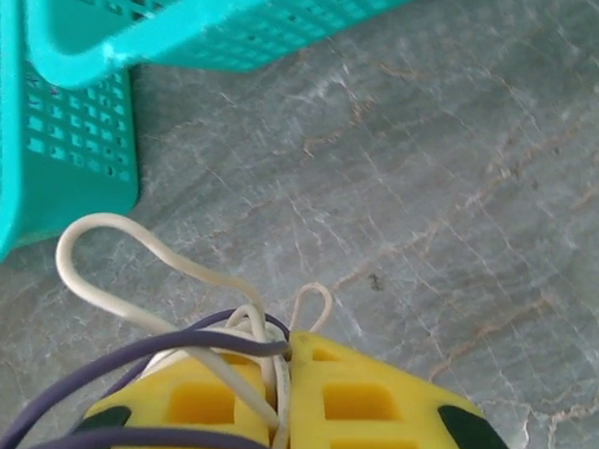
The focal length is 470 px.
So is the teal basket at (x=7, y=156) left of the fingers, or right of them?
left
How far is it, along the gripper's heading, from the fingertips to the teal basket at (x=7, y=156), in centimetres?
10.0
